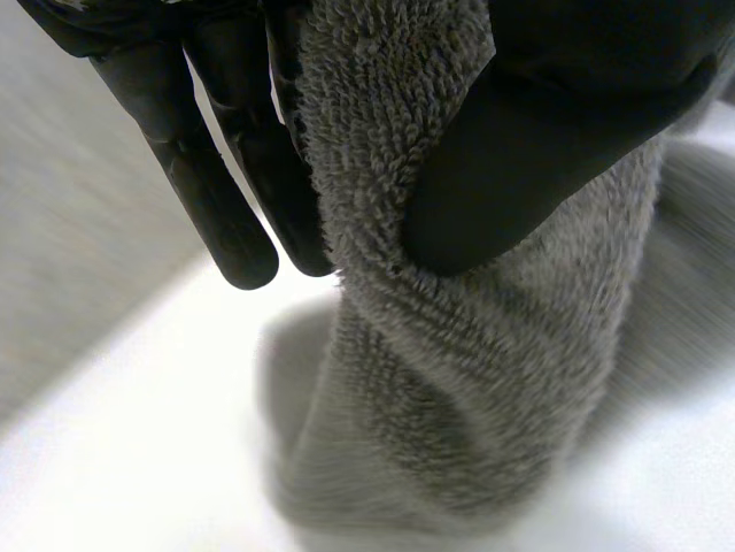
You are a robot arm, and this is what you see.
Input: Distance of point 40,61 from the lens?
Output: 46.0 centimetres.
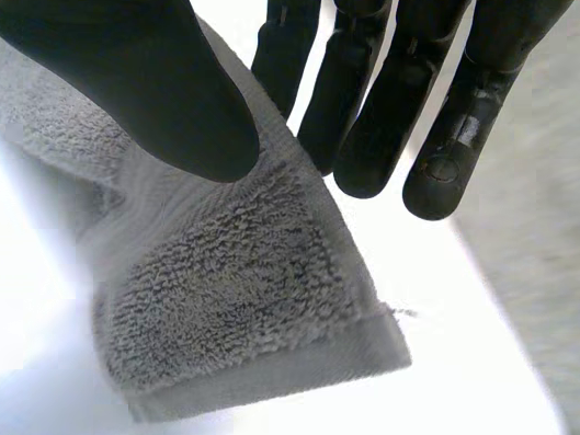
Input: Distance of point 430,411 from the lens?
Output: 50.9 centimetres.
